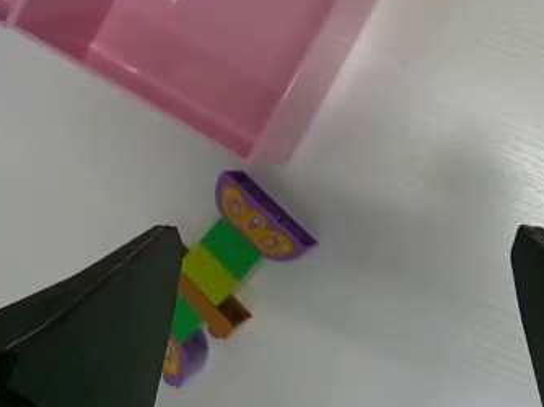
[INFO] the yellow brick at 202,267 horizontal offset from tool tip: 80 millimetres left
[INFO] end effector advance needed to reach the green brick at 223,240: 109 millimetres
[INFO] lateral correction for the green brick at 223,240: 68 millimetres left
